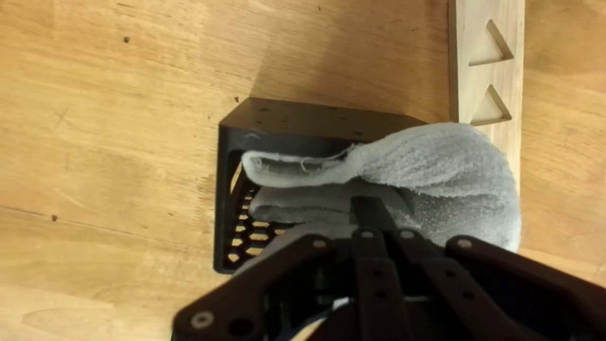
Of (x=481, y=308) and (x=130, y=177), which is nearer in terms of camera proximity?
(x=481, y=308)

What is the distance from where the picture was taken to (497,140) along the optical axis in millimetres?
291

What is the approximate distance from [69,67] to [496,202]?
30.7cm

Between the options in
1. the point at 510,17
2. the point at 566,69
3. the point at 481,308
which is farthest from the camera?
the point at 566,69

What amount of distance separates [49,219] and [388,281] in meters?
0.326

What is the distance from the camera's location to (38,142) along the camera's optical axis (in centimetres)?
28.5

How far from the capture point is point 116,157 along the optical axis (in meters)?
0.292

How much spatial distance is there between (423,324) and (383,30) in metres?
0.241

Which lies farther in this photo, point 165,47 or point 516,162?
point 516,162

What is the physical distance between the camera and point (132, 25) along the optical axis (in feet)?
0.862

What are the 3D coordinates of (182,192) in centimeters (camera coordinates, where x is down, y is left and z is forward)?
(1.7, 10.6, 30.4)

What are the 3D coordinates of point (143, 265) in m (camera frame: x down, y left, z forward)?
(0.087, 0.150, 0.324)

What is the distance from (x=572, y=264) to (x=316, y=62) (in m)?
0.321

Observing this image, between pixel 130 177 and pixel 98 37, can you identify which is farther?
pixel 130 177

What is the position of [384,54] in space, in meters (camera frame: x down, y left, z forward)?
(-0.094, -0.064, 0.278)

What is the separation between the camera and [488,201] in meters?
0.165

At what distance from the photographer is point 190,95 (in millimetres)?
280

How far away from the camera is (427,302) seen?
0.095 m

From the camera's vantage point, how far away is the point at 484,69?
27.3cm

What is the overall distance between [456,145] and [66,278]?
0.353m

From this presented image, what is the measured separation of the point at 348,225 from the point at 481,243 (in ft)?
0.204

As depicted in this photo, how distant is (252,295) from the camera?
9.4 cm

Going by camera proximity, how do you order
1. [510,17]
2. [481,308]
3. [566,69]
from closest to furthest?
[481,308] < [510,17] < [566,69]
